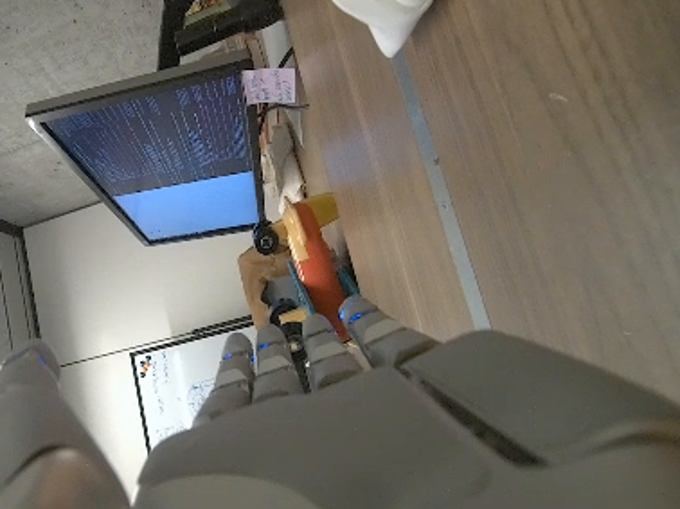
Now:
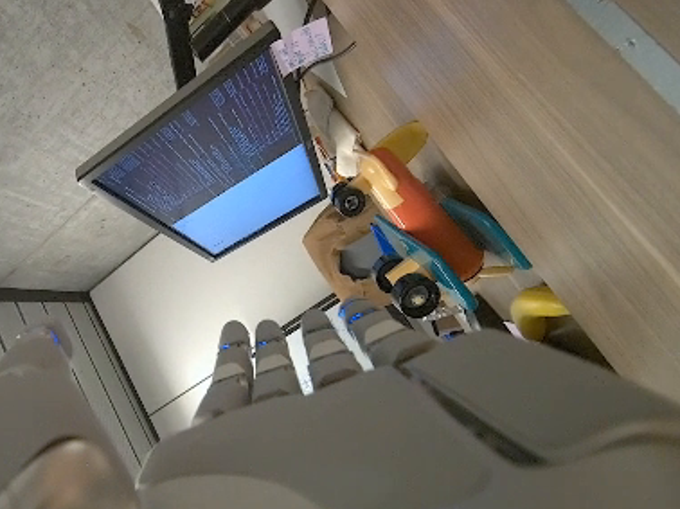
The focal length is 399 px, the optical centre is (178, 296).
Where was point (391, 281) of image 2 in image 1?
[281, 322]
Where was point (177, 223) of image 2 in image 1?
[119, 198]
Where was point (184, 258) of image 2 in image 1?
[122, 233]
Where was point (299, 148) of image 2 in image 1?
[248, 174]
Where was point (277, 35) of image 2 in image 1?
[250, 65]
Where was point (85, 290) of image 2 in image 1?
[19, 225]
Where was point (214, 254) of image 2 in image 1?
[150, 240]
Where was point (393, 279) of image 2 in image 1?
[282, 321]
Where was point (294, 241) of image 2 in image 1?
[225, 257]
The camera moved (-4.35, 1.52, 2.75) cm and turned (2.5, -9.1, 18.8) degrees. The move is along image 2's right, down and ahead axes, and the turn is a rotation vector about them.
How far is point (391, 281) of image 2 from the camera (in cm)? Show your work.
Match in image 1: (281, 322)
Lens distortion: small
Without the rotation = (281, 322) rotated by (-2.5, 9.1, -18.8) degrees = (357, 294)
Disparity in x = 357 - 391 = -34 px
Pixels from centre = 357 - 178 = 179 px
Depth = (focal length * move right - pixels from centre * move ahead) / disparity = (399 * (-4.35) - 179 * 2.75) / (-34) = (-1735.65 - 492.25) / (-34) = -2227.9 / (-34) = 65.5 cm
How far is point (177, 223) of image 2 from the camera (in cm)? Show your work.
Match in image 1: (119, 198)
Lens distortion: small, but non-square pixels can throw off triangulation
Estimated depth: about 92.2 cm
